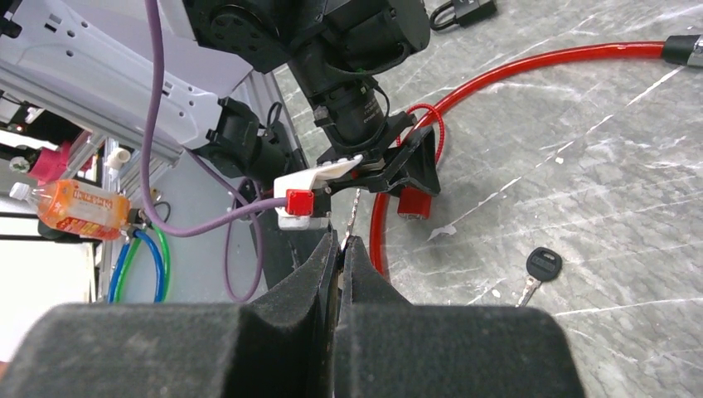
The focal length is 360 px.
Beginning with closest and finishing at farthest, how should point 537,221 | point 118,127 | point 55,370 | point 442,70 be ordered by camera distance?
point 55,370
point 537,221
point 442,70
point 118,127

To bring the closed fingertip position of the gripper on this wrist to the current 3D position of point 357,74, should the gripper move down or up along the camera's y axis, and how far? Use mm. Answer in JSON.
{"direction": "up", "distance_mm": 115}

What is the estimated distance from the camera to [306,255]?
481 mm

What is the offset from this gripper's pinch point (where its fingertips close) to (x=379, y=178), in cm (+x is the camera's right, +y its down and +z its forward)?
(2.4, -3.4, 15.5)

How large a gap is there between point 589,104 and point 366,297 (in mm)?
370

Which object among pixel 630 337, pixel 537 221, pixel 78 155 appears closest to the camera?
pixel 630 337

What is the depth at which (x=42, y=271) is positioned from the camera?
8.107 feet

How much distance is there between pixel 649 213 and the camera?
0.293 m

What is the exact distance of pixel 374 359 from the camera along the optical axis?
30 mm

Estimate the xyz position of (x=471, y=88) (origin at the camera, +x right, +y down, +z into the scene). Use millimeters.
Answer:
(135, -130, 428)

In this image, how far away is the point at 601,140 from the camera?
333 millimetres

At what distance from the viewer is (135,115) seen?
399 millimetres

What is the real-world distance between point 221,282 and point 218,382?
0.574 meters

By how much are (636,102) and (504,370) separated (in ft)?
1.310

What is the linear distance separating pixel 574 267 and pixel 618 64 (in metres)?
0.207

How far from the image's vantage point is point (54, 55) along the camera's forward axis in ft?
1.076

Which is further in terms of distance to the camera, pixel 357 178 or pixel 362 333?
pixel 357 178

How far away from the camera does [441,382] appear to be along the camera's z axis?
29 millimetres

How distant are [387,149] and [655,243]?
229 millimetres

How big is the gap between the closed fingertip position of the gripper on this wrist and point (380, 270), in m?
0.269

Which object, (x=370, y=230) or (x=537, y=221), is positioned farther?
(x=370, y=230)

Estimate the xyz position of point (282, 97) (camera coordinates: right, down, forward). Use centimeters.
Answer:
(-13.8, -18.3, 65.7)

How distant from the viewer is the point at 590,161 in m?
0.332

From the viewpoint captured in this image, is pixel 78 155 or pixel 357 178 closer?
pixel 357 178

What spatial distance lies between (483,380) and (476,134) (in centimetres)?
40.8

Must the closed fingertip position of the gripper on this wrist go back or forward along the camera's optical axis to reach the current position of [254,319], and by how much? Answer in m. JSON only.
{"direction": "back", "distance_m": 0.113}

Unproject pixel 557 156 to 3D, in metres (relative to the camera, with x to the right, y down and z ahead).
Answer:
(0.195, -0.040, 0.350)
